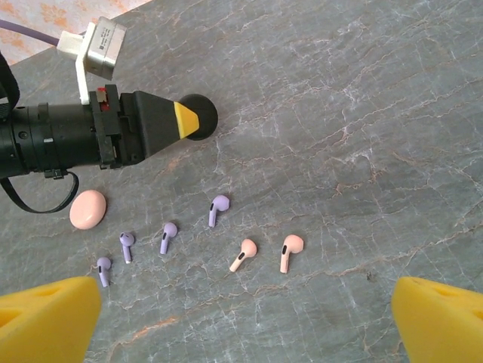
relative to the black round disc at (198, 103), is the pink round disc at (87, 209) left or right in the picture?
Left.

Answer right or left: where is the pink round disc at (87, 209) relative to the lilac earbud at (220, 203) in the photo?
Left.

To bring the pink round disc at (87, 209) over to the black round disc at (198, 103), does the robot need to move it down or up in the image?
Up.

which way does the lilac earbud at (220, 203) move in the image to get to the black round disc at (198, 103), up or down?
Up.

